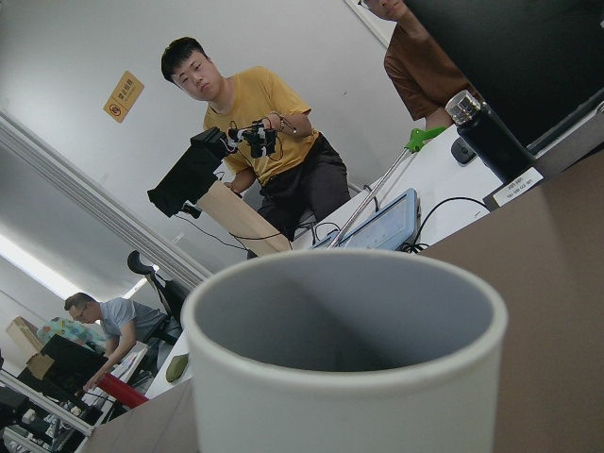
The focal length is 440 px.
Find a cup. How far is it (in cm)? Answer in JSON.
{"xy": [326, 351], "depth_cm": 16.0}
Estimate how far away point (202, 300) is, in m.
0.129
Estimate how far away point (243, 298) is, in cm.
14.3
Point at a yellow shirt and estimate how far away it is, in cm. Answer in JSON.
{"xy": [260, 92], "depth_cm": 193.9}
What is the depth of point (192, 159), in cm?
154.5
